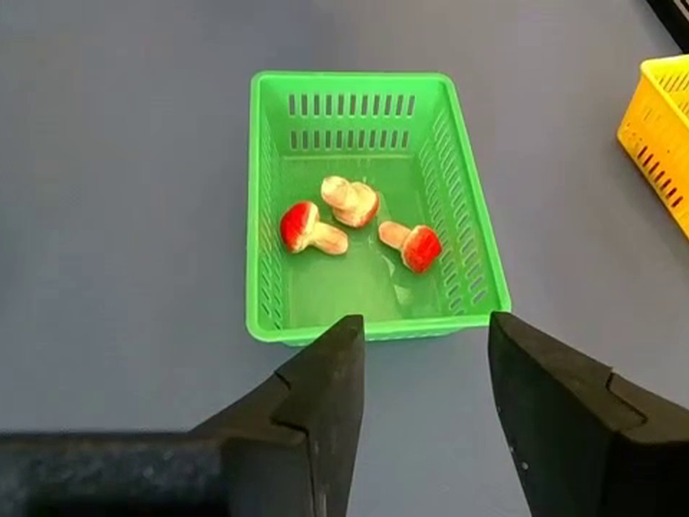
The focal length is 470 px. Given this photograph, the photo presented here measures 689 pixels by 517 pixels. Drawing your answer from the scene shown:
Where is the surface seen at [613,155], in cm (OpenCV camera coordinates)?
(19.6, -7.5, 32.2)

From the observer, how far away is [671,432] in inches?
2.05

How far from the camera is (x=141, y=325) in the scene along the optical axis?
24.8 cm

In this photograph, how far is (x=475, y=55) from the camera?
0.362 metres

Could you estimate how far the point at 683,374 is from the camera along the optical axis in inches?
9.81

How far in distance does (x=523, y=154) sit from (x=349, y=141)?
12.4 cm

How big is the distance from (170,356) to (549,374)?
0.688ft

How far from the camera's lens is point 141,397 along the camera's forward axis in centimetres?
23.1

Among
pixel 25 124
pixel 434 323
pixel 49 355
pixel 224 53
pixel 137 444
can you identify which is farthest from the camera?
pixel 224 53

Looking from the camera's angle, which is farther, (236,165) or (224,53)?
(224,53)

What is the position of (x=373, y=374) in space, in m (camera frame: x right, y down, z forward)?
(0.016, 0.060, 0.242)

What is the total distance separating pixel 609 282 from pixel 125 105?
330 mm

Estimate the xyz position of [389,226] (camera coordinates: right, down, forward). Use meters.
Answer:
(0.027, -0.019, 0.268)

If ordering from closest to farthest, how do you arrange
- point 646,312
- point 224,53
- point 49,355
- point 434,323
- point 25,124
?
point 434,323 < point 49,355 < point 646,312 < point 25,124 < point 224,53

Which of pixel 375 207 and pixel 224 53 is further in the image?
pixel 224 53

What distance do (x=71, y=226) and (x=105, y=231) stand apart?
0.063ft

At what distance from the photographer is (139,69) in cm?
33.1

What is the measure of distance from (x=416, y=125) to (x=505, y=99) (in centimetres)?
10.0

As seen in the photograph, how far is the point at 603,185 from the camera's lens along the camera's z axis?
0.309 m

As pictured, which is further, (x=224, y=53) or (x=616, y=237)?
(x=224, y=53)

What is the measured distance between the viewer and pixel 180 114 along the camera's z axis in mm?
314

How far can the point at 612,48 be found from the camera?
379 millimetres

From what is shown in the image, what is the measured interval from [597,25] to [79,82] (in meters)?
0.416
